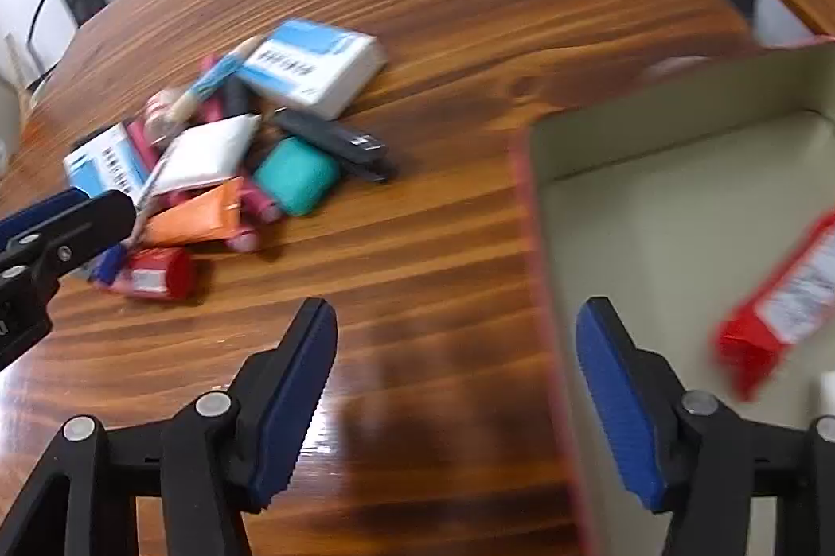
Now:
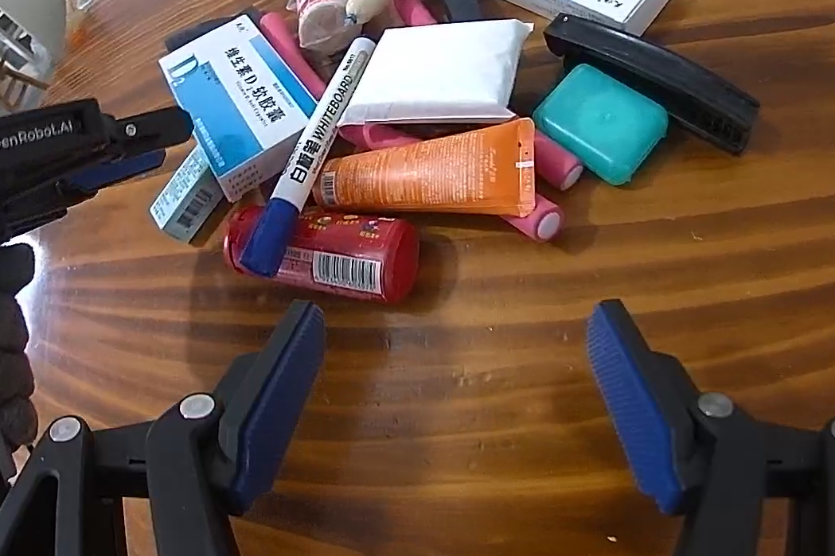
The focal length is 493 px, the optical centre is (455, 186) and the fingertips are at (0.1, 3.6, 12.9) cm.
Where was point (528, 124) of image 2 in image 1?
[238, 182]
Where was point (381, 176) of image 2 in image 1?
[169, 223]
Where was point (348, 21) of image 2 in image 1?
[167, 126]
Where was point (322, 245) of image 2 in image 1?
[138, 268]
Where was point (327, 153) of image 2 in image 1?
[148, 211]
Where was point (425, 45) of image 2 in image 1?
[199, 138]
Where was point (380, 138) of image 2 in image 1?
[180, 200]
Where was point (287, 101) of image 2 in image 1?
[136, 180]
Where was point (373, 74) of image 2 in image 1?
[172, 160]
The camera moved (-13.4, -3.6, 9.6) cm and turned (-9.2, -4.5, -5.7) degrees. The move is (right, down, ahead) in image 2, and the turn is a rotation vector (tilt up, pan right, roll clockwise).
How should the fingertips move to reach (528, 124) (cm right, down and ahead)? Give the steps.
In image 1: (238, 182)
Lens distortion: too large to triangulate
Depth ≈ 18.8 cm
Right of the camera = (x - centre x) · depth / focal length = (528 - 455) · 18.8 / 493 = 2.8 cm
Down from the camera = (y - centre y) · depth / focal length = (124 - 186) · 18.8 / 493 = -2.4 cm
From the fingertips = (right, down, depth) - fingertips = (2.8, -2.4, 18.8) - (0.1, 3.6, 12.9) = (2.7, -6.0, 5.9) cm
Would closing now pinch that exact spot? no
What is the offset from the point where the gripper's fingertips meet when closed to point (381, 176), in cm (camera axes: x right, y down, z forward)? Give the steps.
In image 1: (169, 223)
Lens distortion: too large to triangulate
Depth ≈ 20.4 cm
Right of the camera = (x - centre x) · depth / focal length = (381 - 455) · 20.4 / 493 = -3.1 cm
Down from the camera = (y - centre y) · depth / focal length = (176 - 186) · 20.4 / 493 = -0.4 cm
From the fingertips = (right, down, depth) - fingertips = (-3.1, -0.4, 20.4) - (0.1, 3.6, 12.9) = (-3.2, -4.0, 7.5) cm
Would closing now pinch that exact spot? no
